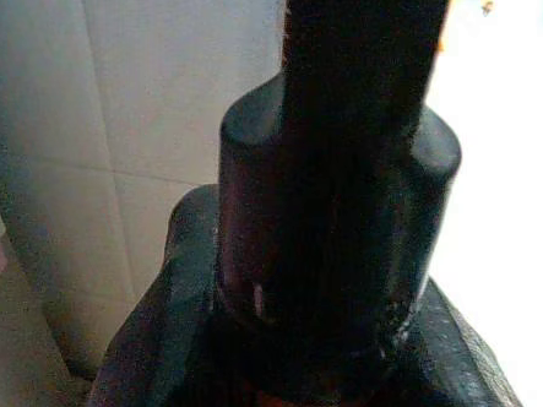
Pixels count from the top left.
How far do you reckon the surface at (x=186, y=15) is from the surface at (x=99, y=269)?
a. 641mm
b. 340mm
b. 340mm
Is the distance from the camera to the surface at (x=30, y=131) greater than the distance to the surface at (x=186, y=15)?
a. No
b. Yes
b. Yes
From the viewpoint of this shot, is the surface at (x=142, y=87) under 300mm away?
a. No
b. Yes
a. No
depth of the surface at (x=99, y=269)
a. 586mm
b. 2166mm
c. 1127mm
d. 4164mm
a. 586mm
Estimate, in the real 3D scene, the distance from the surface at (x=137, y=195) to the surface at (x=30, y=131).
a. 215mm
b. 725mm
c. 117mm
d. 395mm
c. 117mm
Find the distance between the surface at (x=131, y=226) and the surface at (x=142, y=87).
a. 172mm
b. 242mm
a. 172mm
